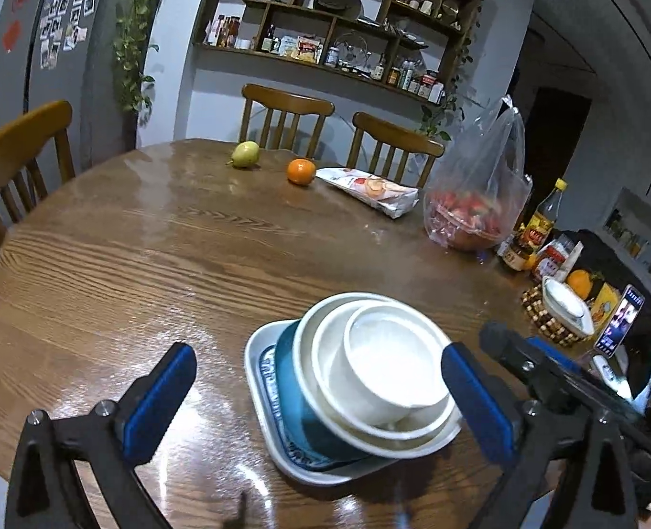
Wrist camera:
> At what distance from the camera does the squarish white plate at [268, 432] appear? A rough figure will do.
The depth is 0.18 m.
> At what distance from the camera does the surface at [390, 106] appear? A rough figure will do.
The depth is 1.40 m.
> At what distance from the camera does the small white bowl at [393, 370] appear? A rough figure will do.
The depth is 0.18 m.
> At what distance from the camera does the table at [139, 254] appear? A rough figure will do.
The depth is 0.30 m.
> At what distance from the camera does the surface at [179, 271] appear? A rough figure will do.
The depth is 0.30 m.
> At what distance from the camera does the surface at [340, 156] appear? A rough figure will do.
The depth is 1.58 m.
